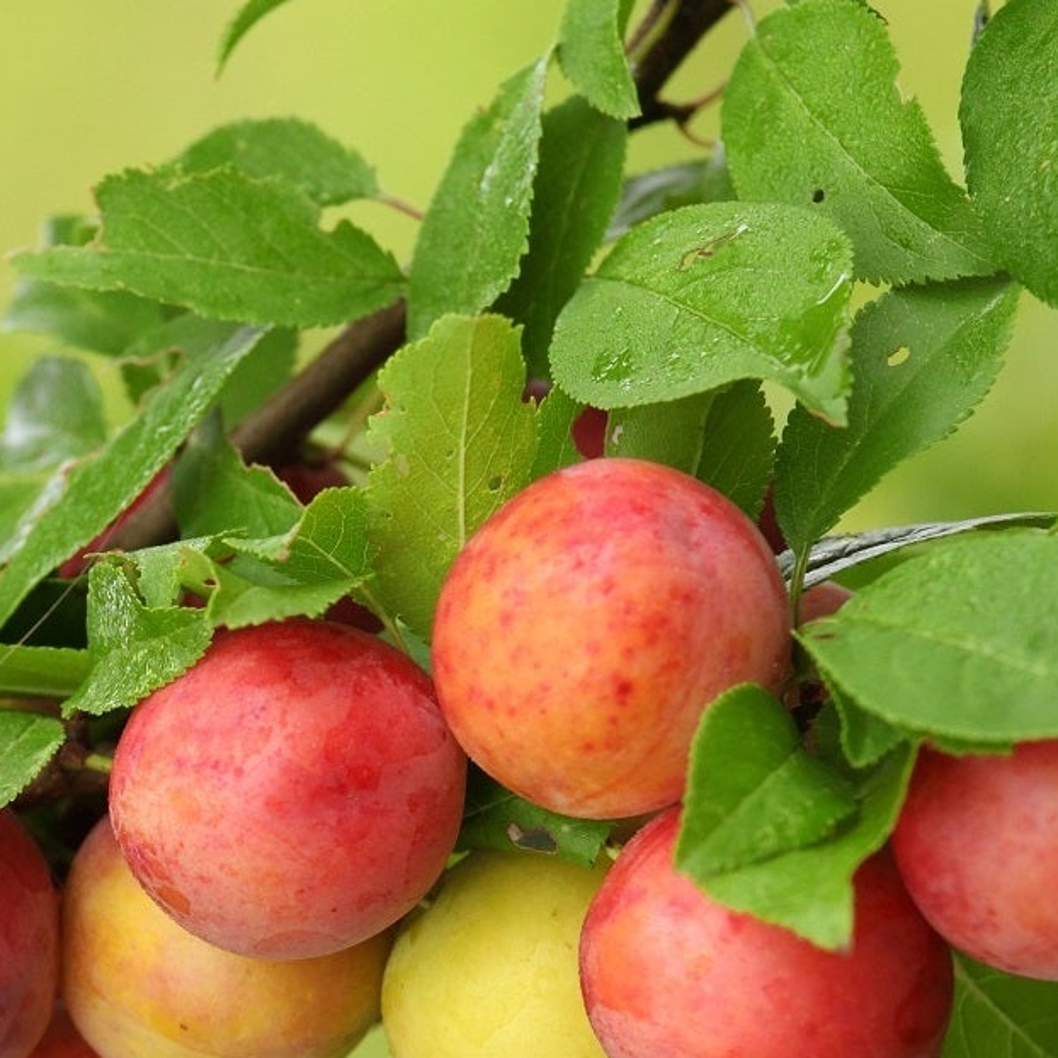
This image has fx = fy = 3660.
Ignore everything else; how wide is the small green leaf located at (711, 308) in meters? About 0.016 m.
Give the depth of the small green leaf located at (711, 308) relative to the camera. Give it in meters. About 0.322 m.
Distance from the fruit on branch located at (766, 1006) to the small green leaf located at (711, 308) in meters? About 0.063 m.
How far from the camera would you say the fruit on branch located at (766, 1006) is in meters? About 0.308 m.
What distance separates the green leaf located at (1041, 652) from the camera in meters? About 0.289 m.
